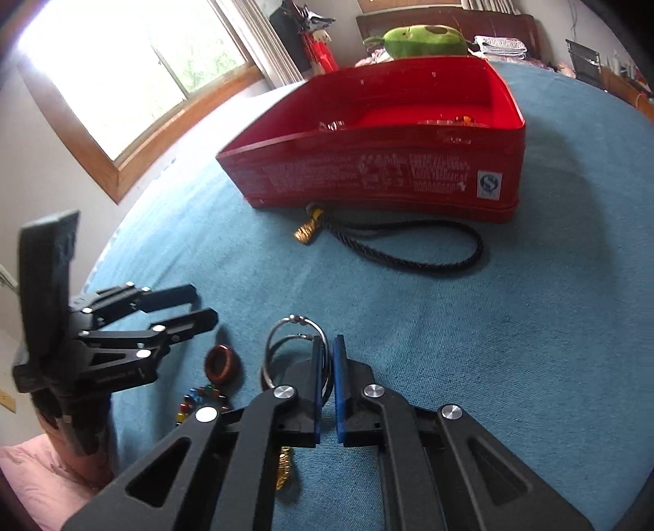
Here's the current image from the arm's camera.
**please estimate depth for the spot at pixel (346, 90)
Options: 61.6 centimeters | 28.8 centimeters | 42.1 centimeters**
28.8 centimeters

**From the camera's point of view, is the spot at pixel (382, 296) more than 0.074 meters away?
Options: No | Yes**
Yes

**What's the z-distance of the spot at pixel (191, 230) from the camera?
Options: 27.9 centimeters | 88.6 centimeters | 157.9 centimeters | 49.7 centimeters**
27.9 centimeters

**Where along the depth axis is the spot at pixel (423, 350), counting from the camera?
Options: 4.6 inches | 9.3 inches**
4.6 inches

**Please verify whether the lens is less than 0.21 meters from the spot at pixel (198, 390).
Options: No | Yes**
Yes

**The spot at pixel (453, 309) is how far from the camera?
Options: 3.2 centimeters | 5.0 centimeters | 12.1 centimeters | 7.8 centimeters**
12.1 centimeters

